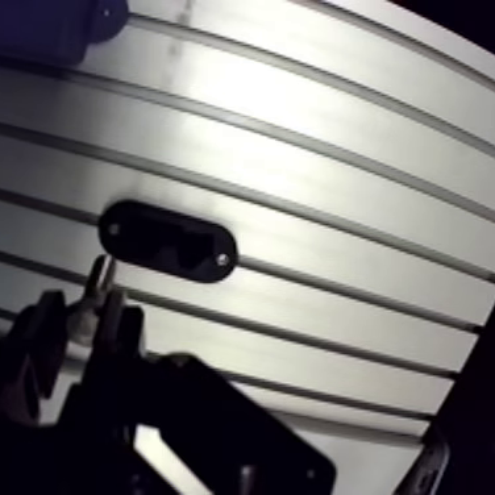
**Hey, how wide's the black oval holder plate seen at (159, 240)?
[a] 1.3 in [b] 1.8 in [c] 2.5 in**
[b]

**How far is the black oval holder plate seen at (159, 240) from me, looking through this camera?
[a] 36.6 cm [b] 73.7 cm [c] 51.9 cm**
[a]

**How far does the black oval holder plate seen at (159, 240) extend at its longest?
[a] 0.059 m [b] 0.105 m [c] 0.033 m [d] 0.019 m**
[b]

